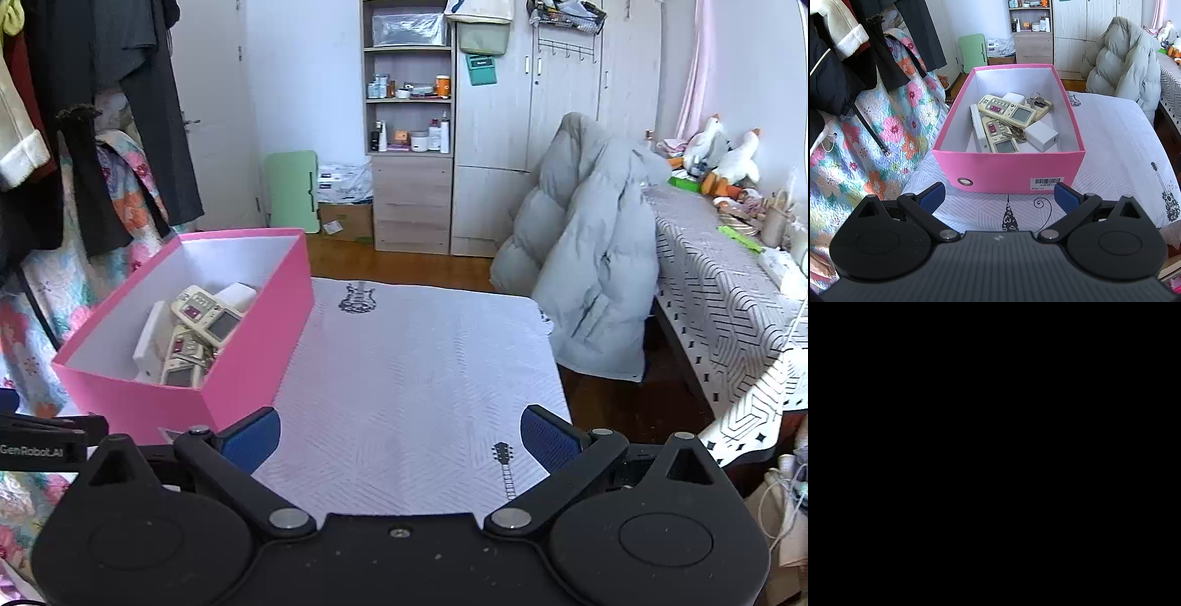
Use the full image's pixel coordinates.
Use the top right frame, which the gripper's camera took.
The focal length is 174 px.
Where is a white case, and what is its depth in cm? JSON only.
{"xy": [1014, 98], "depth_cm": 43.6}
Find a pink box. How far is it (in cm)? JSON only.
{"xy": [1009, 169], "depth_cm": 23.3}
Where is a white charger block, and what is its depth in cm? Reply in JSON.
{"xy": [1043, 136], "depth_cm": 33.2}
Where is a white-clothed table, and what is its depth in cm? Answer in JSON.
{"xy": [1118, 148], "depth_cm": 31.8}
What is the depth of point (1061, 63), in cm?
184.3
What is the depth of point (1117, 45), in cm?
70.2
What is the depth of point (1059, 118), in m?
0.347
